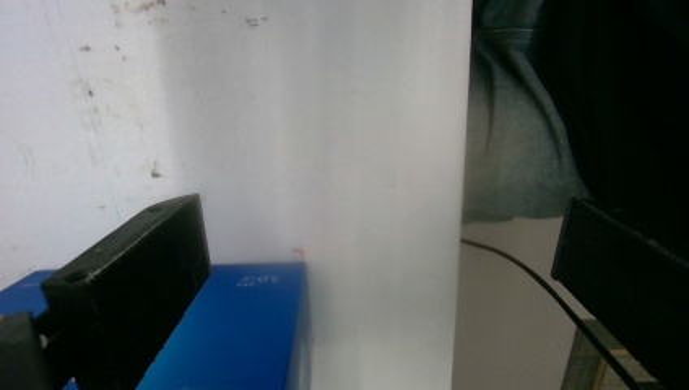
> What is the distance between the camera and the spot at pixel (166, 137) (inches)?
approx. 11.2 inches
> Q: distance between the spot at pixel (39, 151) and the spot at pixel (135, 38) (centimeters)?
approx. 12.5 centimeters
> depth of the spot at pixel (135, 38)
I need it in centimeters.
approx. 26.0 centimeters
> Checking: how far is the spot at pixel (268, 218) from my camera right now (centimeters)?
approx. 30.8 centimeters
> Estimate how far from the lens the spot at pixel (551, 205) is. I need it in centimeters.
approx. 40.9 centimeters
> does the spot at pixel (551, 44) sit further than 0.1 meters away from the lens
yes
